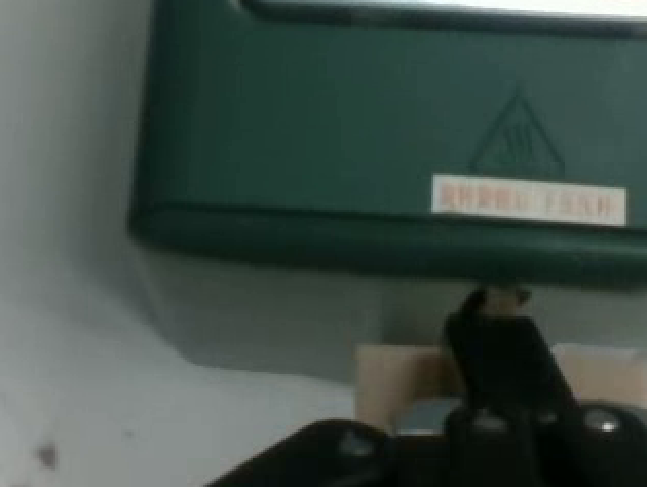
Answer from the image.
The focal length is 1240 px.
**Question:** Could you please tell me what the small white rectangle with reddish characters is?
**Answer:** It is a label stuck on the green object.

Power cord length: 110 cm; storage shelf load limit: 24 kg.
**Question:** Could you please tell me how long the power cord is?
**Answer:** 110 cm

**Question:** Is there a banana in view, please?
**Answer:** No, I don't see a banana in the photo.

**Question:** Report the depth value at the spot at (56, 183). Measure in millimeters.
**Answer:** 371

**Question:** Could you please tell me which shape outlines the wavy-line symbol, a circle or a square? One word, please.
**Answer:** Triangle

